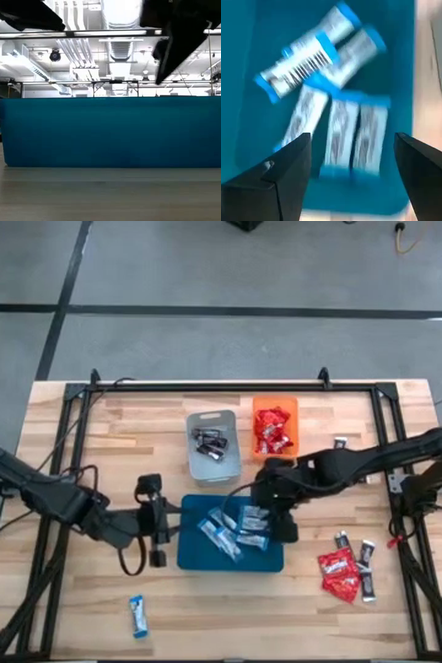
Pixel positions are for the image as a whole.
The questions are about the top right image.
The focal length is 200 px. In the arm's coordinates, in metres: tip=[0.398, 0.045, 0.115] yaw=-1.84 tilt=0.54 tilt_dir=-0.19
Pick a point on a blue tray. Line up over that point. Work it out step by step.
Blue tray: pixel (224, 110)
Spot straight below the gripper: (353, 143)
Gap right in the picture ≈ -0.133 m
Gap up in the picture ≈ 0.033 m
Picture right, in the arm's axes = (cos(yaw), sin(yaw)) = (cos(-1.84), sin(-1.84)) = (-0.266, -0.964)
Picture up, in the arm's axes = (-sin(yaw), cos(yaw)) = (0.964, -0.266)
Move = gap right * picture right + gap up * picture up = -0.133 * (-0.266, -0.964) + 0.033 * (0.964, -0.266) = (0.067, 0.119) m
New position = tip + move = (0.398, 0.045) + (0.067, 0.119) = (0.465, 0.164) m
Length of the move = sqrt(0.067^2 + 0.119^2) = 0.137 m
Lined up before moving (within 0.02 m)? 0.137 >= 0.02, so no
